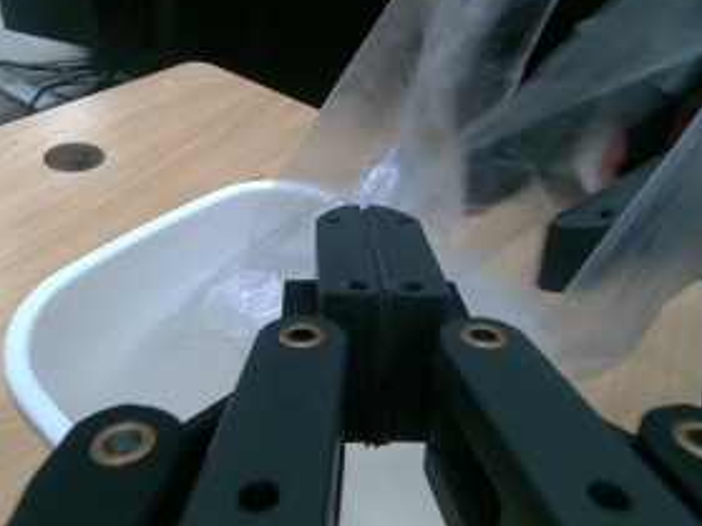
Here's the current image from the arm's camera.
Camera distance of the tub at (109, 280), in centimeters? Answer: About 16.1 centimeters from the camera.
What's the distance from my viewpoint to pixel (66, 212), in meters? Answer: Looks like 0.406 meters.
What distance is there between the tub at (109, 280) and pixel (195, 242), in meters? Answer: Straight line: 0.035 meters.
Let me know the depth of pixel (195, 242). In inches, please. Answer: Roughly 7.4 inches from the viewpoint.
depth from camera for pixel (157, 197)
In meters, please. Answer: I'd estimate 0.440 meters.
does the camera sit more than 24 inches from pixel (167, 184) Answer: No.
